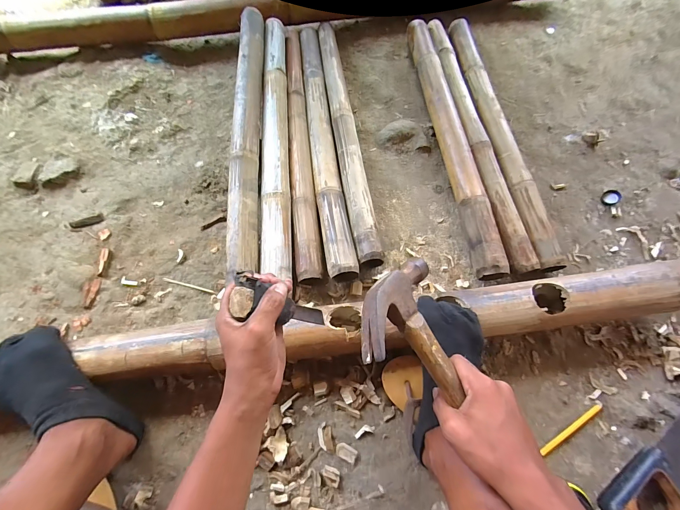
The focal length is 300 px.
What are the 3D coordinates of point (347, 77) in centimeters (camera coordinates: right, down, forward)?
(2.0, -43.9, 73.2)

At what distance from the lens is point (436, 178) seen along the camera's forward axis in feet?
2.040

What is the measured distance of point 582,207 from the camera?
615 mm

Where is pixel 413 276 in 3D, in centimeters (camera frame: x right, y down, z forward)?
(8.5, 2.5, 34.1)

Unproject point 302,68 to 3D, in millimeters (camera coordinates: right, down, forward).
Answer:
(-87, -431, 684)

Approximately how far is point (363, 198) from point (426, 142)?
0.224 m

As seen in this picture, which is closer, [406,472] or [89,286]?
[406,472]

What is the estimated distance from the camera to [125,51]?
2.419 ft

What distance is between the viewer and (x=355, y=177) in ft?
1.797

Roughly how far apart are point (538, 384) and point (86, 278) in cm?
78.3

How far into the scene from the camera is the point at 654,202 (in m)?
0.612

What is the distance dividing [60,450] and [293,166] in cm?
50.1

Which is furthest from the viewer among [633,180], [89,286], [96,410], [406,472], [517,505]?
[633,180]

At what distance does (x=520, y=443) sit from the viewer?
0.268m

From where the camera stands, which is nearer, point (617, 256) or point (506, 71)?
point (617, 256)

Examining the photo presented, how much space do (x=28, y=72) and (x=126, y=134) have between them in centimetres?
34.0

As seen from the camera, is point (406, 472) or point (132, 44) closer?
point (406, 472)

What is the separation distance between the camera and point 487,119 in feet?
2.088

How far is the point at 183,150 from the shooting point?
2.120 ft

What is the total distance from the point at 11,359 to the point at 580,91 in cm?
118.4

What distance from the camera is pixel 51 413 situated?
0.353m

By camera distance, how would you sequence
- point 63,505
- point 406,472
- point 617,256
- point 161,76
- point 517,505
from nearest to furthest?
1. point 517,505
2. point 63,505
3. point 406,472
4. point 617,256
5. point 161,76

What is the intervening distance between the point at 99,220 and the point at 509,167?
0.819m
